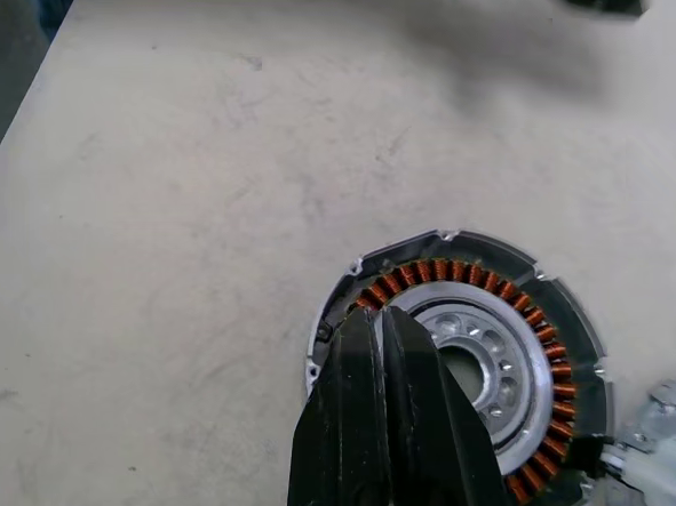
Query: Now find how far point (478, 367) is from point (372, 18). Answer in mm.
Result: Somewhere around 174 millimeters.
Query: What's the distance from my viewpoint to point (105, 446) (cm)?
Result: Looks like 12.6 centimeters.
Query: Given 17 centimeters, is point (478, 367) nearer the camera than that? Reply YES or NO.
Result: YES.
